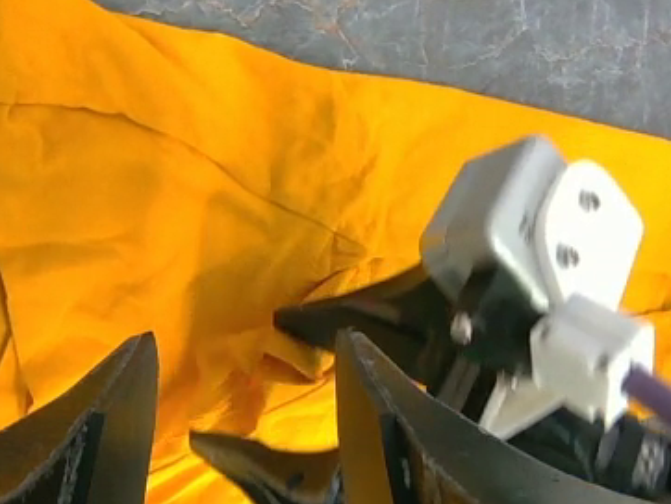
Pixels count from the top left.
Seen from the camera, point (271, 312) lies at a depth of 335mm.
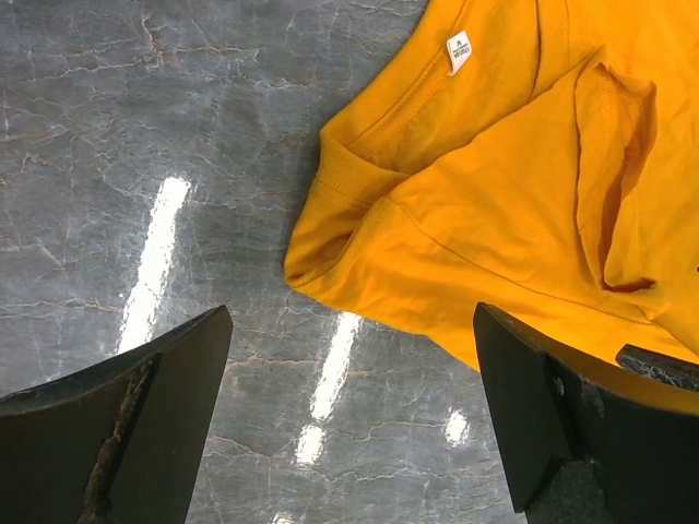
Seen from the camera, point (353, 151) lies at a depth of 212mm.
